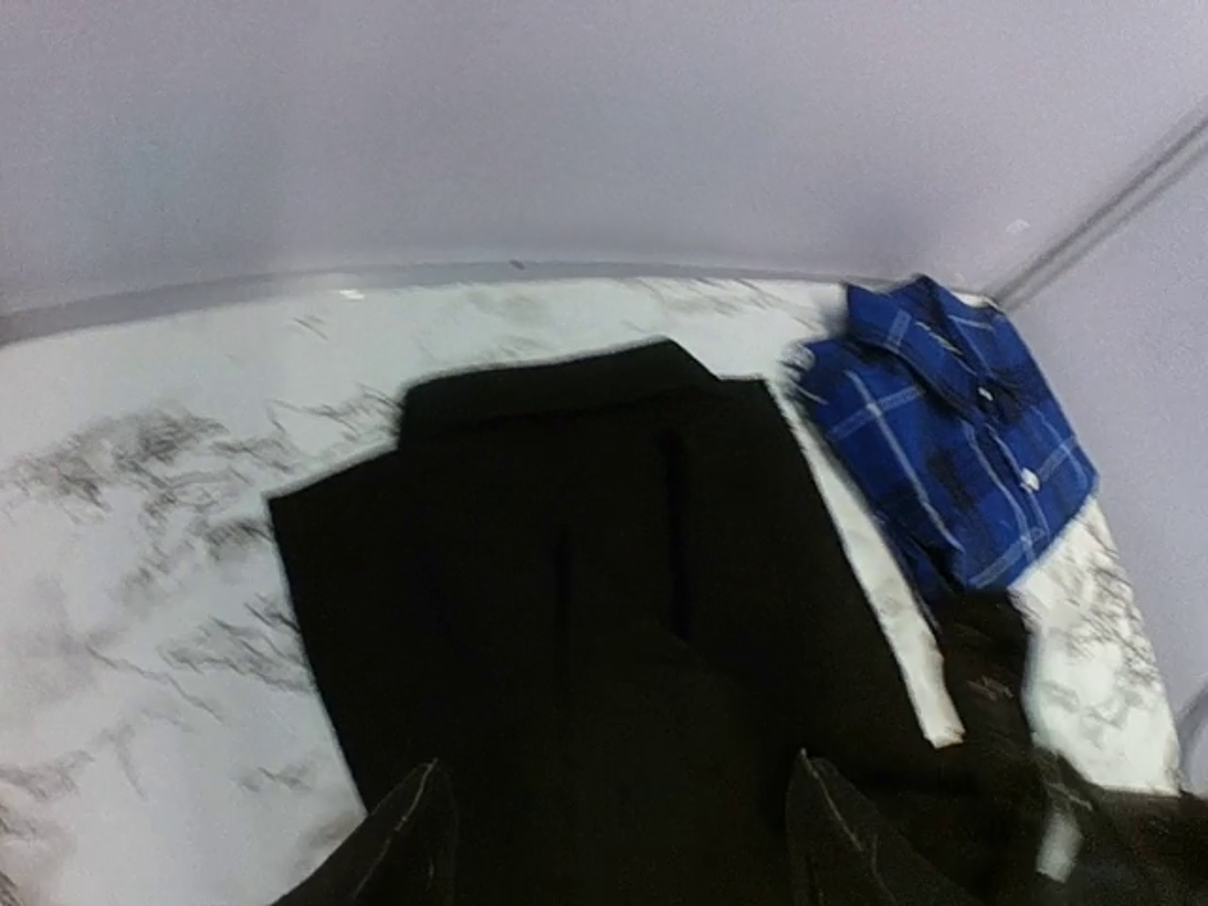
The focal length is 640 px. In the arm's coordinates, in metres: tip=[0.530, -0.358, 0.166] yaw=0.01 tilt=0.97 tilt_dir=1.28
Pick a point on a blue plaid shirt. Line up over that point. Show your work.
Blue plaid shirt: pixel (944, 425)
Where the gripper would land: (471, 779)
Gap right in the image ≈ 0.277 m
Gap up in the image ≈ 0.197 m
Image right, in the arm's axes = (cos(yaw), sin(yaw)) = (cos(0.01), sin(0.01)) = (1.000, 0.010)
Image up, in the arm's axes = (-sin(yaw), cos(yaw)) = (-0.010, 1.000)
Move = gap right × image right + gap up × image up = 0.277 × (1.000, 0.010) + 0.197 × (-0.010, 1.000) = (0.275, 0.200) m
Goal = tip + move = (0.530, -0.358) + (0.275, 0.200) = (0.805, -0.158) m
Length of the move = √(0.275² + 0.200²) = 0.340 m
Lined up before the move (within 0.02 m)? 0.340 ≥ 0.02, so no
